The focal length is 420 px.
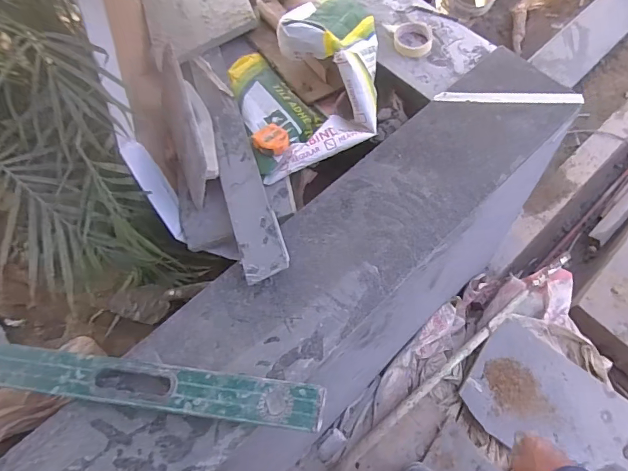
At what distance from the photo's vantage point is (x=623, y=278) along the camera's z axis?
152.6 cm

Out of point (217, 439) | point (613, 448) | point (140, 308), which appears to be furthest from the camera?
point (613, 448)

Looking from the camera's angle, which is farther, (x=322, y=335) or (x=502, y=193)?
(x=502, y=193)

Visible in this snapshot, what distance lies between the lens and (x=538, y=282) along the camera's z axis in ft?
4.450

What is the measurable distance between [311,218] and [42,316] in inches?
22.43

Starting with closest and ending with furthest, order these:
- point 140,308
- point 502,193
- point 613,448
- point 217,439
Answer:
point 217,439, point 140,308, point 613,448, point 502,193

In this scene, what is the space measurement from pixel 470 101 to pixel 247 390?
2.174ft

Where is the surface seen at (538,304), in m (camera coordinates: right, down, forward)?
(0.802, 0.246, 1.398)

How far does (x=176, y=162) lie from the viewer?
87.4 cm

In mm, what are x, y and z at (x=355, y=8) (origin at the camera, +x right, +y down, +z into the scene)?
(93, -489, 890)

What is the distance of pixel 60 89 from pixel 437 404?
3.961 feet

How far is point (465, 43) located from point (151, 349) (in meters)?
0.858

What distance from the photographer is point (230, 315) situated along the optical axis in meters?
0.702

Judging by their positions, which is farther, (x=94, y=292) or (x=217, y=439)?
(x=94, y=292)

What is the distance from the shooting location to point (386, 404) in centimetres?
131.3

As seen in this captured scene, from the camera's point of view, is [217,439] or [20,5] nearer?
[217,439]

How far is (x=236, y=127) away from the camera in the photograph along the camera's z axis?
84.1 cm

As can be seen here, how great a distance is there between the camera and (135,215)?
830mm

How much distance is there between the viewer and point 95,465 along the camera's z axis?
0.637m

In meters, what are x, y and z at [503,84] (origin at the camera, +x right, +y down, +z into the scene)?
(0.391, -0.311, 0.803)

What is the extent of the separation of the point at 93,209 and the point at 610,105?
2.064 meters

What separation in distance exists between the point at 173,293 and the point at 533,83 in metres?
0.822

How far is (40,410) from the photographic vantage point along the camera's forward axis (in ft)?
2.424
